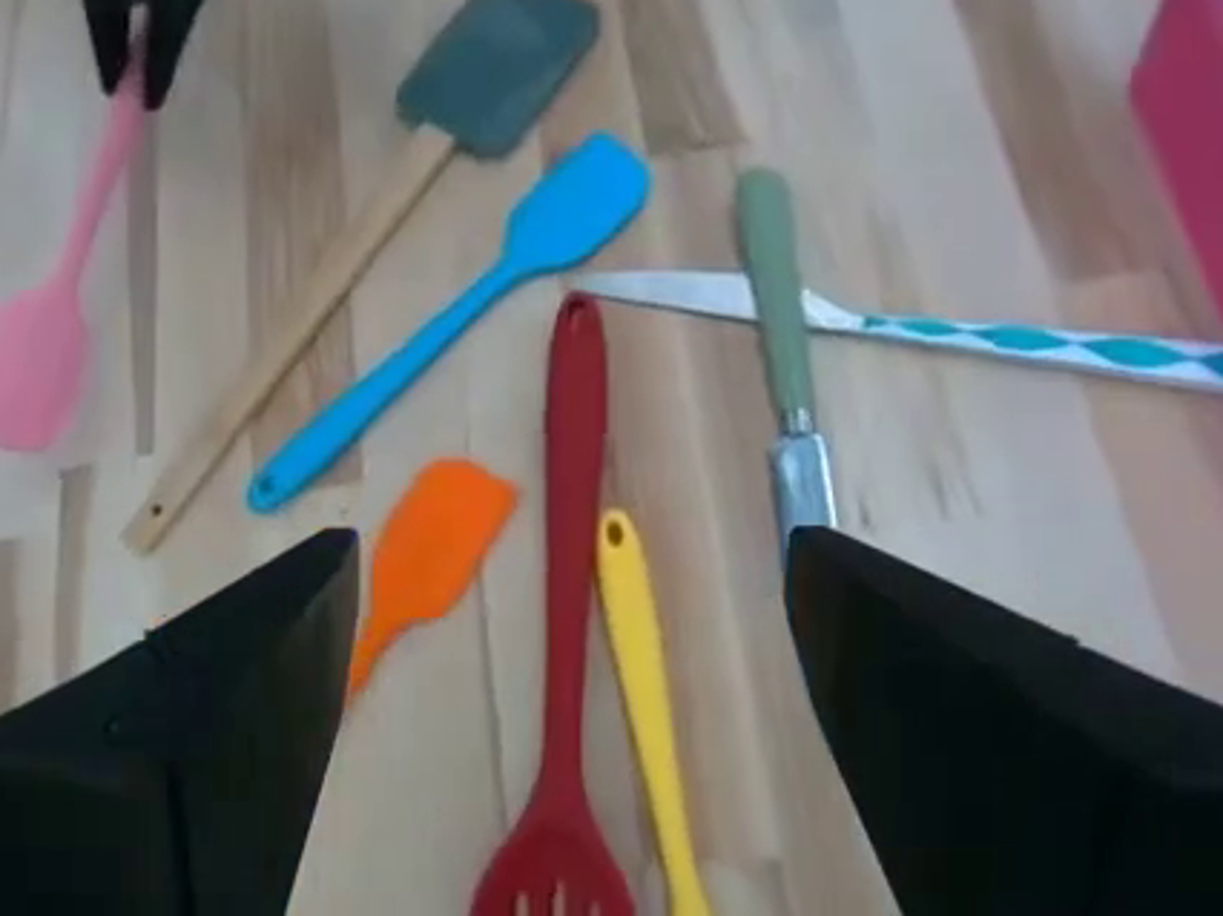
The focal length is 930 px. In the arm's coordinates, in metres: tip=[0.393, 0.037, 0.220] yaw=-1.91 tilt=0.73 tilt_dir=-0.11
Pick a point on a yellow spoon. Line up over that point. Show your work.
Yellow spoon: at (658, 702)
Going straight down, the gripper lands at: (653, 678)
Offset right in the picture ≈ 0.002 m
Offset up in the picture ≈ -0.008 m
Picture right, in the arm's axes = (cos(yaw), sin(yaw)) = (cos(-1.91), sin(-1.91)) = (-0.333, -0.943)
Picture up, in the arm's axes = (-sin(yaw), cos(yaw)) = (0.943, -0.333)
Move = offset right × picture right + offset up × picture up = 0.002 × (-0.333, -0.943) + (-0.008) × (0.943, -0.333) = (-0.008, 0.001) m
New position = tip + move = (0.393, 0.037) + (-0.008, 0.001) = (0.385, 0.038) m
Length of the move = √((-0.008)² + 0.001²) = 0.008 m
Lined up before moving (within 0.02 m)? 0.008 < 0.02, so yes
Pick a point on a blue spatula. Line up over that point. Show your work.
Blue spatula: at (446, 314)
Going straight down, the gripper lands at: (653, 678)
Offset right in the picture ≈ -0.074 m
Offset up in the picture ≈ 0.140 m
Picture right, in the arm's axes = (cos(yaw), sin(yaw)) = (cos(-1.91), sin(-1.91)) = (-0.333, -0.943)
Picture up, in the arm's axes = (-sin(yaw), cos(yaw)) = (0.943, -0.333)
Move = offset right × picture right + offset up × picture up = -0.074 × (-0.333, -0.943) + 0.140 × (0.943, -0.333) = (0.157, 0.023) m
New position = tip + move = (0.393, 0.037) + (0.157, 0.023) = (0.550, 0.060) m
Length of the move = √(0.157² + 0.023²) = 0.159 m
Lined up before moving (within 0.02 m)? 0.159 ≥ 0.02, so no
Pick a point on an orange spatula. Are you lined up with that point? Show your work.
Orange spatula: at (417, 558)
Going straight down, the gripper lands at: (653, 678)
Offset right in the picture ≈ -0.085 m
Offset up in the picture ≈ 0.044 m
Picture right, in the arm's axes = (cos(yaw), sin(yaw)) = (cos(-1.91), sin(-1.91)) = (-0.333, -0.943)
Picture up, in the arm's axes = (-sin(yaw), cos(yaw)) = (0.943, -0.333)
Move = offset right × picture right + offset up × picture up = -0.085 × (-0.333, -0.943) + 0.044 × (0.943, -0.333) = (0.070, 0.066) m
New position = tip + move = (0.393, 0.037) + (0.070, 0.066) = (0.463, 0.103) m
Length of the move = √(0.070² + 0.066²) = 0.096 m
Lined up (within 0.02 m)? 0.096 ≥ 0.02, so no
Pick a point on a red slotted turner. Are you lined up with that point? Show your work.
Red slotted turner: at (552, 604)
Going straight down, the gripper lands at: (653, 678)
Offset right in the picture ≈ -0.033 m
Offset up in the picture ≈ 0.024 m
Picture right, in the arm's axes = (cos(yaw), sin(yaw)) = (cos(-1.91), sin(-1.91)) = (-0.333, -0.943)
Picture up, in the arm's axes = (-sin(yaw), cos(yaw)) = (0.943, -0.333)
Move = offset right × picture right + offset up × picture up = -0.033 × (-0.333, -0.943) + 0.024 × (0.943, -0.333) = (0.034, 0.023) m
New position = tip + move = (0.393, 0.037) + (0.034, 0.023) = (0.427, 0.060) m
Length of the move = √(0.034² + 0.023²) = 0.041 m
Lined up (within 0.02 m)? 0.041 ≥ 0.02, so no
